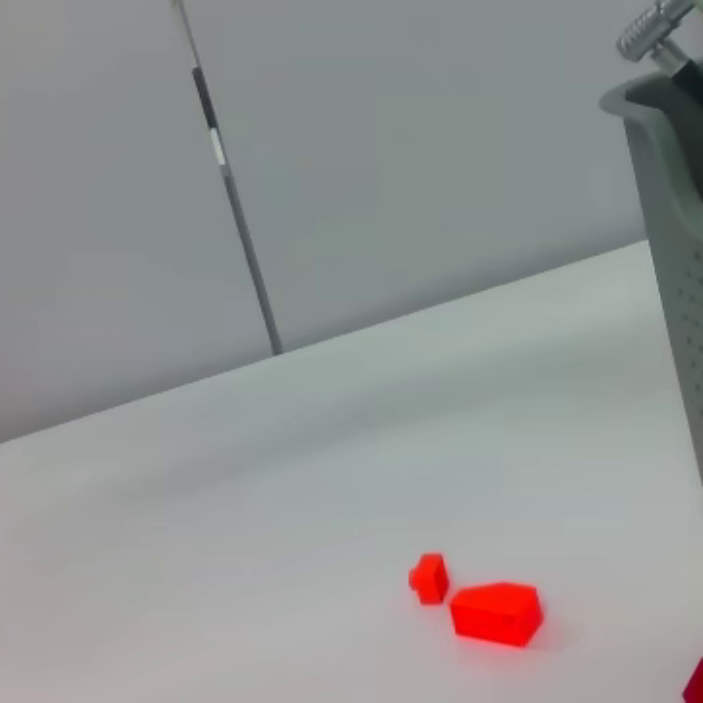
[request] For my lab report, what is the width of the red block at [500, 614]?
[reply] 2.3 centimeters.
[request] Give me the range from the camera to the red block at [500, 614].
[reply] 48.0 centimeters.
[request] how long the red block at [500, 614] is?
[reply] 3.7 centimeters.
